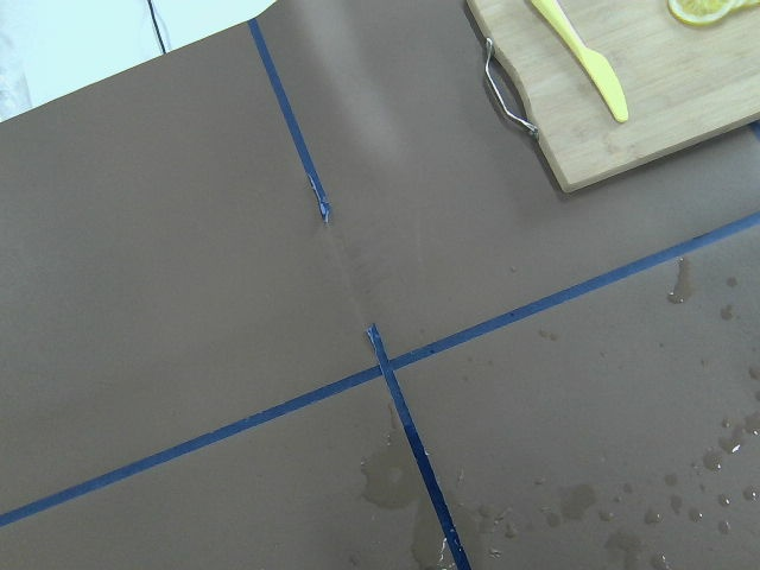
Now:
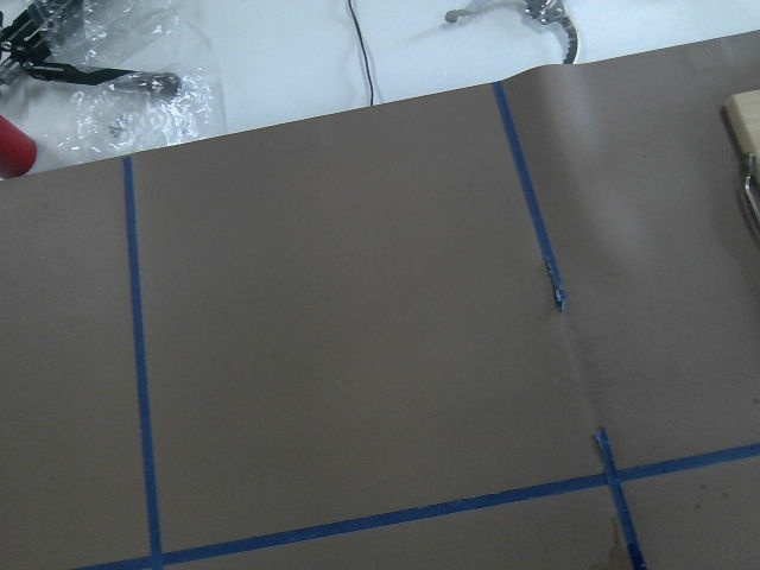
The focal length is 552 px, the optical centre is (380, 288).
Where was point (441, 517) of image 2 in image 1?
[231, 435]
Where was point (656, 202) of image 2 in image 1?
[407, 103]
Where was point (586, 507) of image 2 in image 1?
[364, 400]
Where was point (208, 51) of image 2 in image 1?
[10, 50]
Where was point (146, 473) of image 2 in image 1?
out of view
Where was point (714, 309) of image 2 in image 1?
[468, 193]
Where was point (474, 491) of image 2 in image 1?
[260, 405]
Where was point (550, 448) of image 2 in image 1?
[326, 352]
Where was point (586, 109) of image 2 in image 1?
[334, 28]
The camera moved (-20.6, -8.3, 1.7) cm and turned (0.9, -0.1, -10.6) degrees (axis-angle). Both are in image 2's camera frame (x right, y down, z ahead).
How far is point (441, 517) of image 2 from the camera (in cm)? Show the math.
In image 1: (231, 435)
Lens distortion: small
Without the rotation = (231, 435) rotated by (-0.9, 0.1, 10.6) degrees = (206, 414)
Parallax in x = 206 - 441 = -235 px
Pixels from centre = 206 - 380 = -174 px
Depth = (focal length * move right - pixels from centre * move ahead) / parallax = (552 * (-20.6) - (-174) * 1.7) / (-235) = (-11371.2 - (-295.8)) / (-235) = -11075.4 / (-235) = 47.1 cm
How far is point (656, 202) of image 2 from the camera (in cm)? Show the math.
In image 1: (407, 103)
Lens distortion: small
Without the rotation = (407, 103) rotated by (-0.9, 0.1, 10.6) degrees = (440, 121)
Parallax in x = 440 - 656 = -216 px
Pixels from centre = 440 - 380 = 60 px
Depth = (focal length * move right - pixels from centre * move ahead) / parallax = (552 * (-20.6) - 60 * 1.7) / (-216) = (-11371.2 - 102) / (-216) = -11473.2 / (-216) = 53.1 cm
